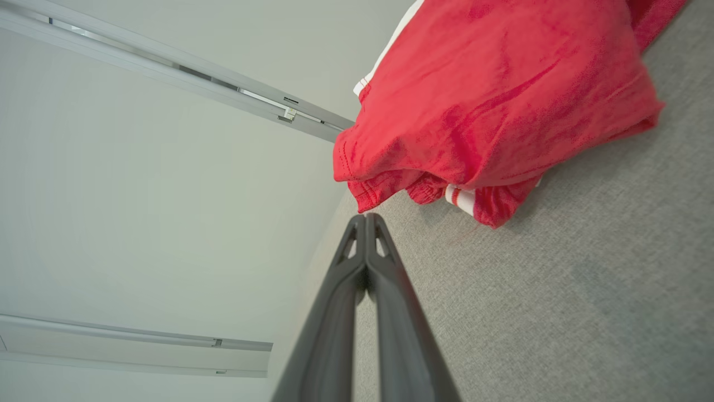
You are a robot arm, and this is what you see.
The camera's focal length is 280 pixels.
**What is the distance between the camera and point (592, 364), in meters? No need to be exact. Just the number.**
0.12

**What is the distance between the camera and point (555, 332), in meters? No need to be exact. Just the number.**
0.13

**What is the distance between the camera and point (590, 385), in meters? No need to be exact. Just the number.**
0.12

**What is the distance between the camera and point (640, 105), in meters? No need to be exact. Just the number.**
0.10

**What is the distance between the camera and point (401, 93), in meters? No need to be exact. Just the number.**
0.16

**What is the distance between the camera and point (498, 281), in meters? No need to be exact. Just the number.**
0.16

